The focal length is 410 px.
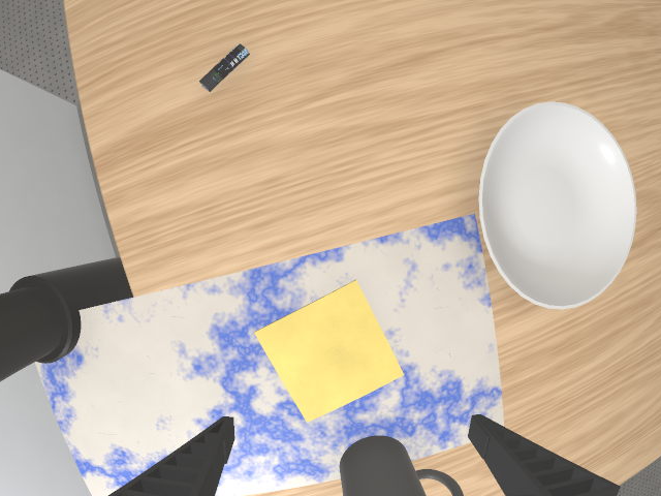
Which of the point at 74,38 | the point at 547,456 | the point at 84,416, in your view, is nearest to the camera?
the point at 547,456

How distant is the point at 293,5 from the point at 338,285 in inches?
10.40

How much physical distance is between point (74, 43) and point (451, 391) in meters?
0.52

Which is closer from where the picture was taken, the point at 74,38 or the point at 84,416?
the point at 74,38

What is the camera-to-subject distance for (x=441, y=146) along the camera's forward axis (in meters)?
0.35

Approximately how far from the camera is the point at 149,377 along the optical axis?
1.148 feet

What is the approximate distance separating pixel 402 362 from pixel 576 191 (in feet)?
0.80

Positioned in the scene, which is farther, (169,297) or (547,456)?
(169,297)

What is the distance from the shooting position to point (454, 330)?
0.36m

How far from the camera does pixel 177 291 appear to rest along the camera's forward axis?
347mm

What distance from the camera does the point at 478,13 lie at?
34.7 cm

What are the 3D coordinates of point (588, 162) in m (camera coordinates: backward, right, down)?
(-0.350, 0.262, -0.085)

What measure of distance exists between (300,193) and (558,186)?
0.25 metres

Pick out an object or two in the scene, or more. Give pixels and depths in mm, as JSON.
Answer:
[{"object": "bowl", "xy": [557, 205], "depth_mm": 360}, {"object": "mug", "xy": [385, 470], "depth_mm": 306}, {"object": "battery", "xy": [224, 67], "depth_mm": 323}, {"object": "tile", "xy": [329, 351], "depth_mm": 356}]

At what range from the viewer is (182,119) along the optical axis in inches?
13.26

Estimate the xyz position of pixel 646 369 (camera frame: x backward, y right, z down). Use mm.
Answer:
(-388, 396, 149)

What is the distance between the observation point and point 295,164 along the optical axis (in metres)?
0.35

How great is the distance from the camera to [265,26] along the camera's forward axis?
0.34m
